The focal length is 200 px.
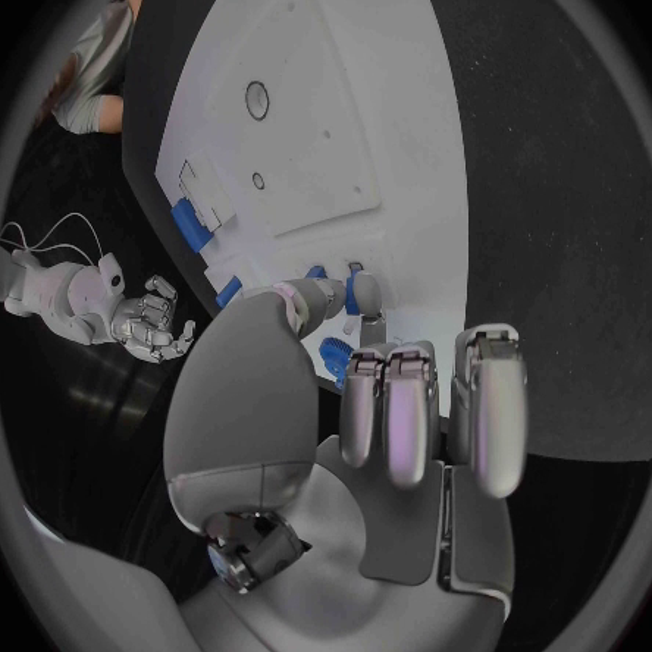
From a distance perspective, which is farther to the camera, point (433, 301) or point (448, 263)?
point (433, 301)

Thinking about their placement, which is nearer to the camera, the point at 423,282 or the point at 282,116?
the point at 282,116

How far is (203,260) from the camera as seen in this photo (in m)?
0.33

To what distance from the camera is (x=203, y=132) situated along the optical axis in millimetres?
135

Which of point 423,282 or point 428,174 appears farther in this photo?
point 423,282

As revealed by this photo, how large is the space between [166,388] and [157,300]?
862mm

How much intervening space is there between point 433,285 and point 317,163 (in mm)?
100

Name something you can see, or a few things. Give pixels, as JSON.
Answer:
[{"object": "small blue peg", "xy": [353, 297]}]

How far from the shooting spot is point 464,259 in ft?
0.33

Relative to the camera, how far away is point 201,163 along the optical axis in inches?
5.89

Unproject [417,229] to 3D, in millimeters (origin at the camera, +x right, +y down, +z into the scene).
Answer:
(56, -48, 108)

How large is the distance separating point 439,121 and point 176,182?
312mm

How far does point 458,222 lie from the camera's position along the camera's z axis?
91 mm

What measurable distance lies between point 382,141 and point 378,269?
0.220ft

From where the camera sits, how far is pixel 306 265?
171 mm

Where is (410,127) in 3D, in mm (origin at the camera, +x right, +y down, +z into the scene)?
(41, -81, 75)

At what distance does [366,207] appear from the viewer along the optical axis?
10.8cm

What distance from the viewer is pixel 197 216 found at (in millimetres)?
210
